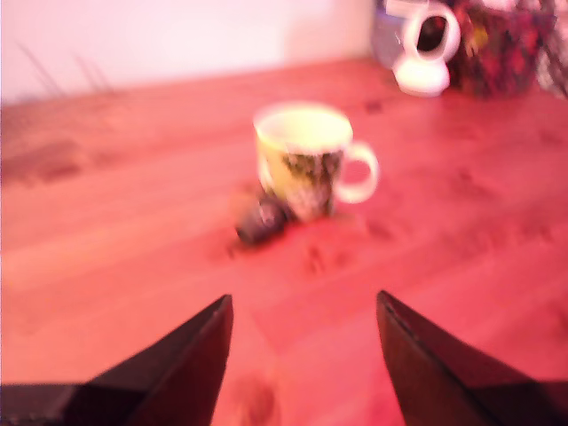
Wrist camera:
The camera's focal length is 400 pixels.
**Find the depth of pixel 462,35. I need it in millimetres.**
608 millimetres

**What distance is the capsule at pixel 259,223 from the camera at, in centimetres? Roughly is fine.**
33 centimetres

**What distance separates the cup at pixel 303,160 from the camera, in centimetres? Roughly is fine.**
32 centimetres

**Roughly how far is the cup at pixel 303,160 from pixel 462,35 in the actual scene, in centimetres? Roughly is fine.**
44 centimetres

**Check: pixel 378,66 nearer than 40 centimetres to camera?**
Nope

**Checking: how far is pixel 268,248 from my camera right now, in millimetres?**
337 millimetres

